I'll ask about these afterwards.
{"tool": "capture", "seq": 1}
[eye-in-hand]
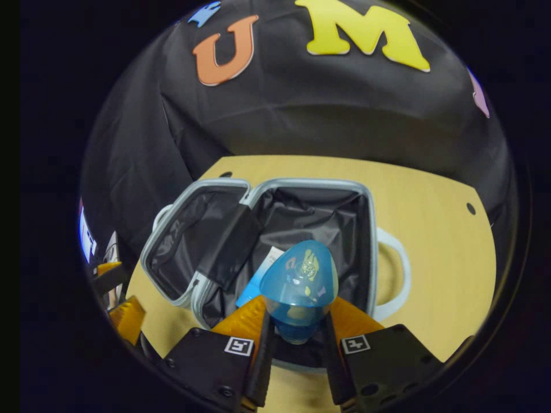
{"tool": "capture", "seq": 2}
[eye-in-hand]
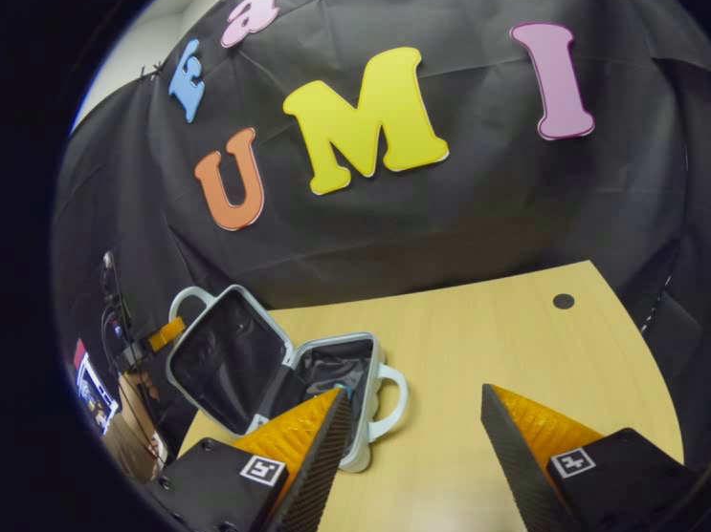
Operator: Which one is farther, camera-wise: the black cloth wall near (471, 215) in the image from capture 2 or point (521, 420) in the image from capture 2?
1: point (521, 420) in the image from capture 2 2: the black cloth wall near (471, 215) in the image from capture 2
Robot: 2
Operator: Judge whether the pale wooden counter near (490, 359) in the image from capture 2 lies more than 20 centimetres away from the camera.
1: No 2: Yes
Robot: 2
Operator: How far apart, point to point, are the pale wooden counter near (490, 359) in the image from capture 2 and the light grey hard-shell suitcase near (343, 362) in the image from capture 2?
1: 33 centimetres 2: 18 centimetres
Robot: 1
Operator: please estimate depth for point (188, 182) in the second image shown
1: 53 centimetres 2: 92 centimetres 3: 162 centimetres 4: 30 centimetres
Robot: 2
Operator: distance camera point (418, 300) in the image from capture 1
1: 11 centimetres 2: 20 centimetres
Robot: 2
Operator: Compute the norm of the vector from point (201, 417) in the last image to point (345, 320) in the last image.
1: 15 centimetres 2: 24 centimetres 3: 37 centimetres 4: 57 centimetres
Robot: 4
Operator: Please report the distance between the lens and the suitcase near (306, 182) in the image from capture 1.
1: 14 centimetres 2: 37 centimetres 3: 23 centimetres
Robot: 2
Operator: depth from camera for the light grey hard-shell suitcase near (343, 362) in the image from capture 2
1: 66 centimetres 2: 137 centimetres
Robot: 1
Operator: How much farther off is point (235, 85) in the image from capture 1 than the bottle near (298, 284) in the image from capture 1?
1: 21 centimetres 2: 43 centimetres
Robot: 2
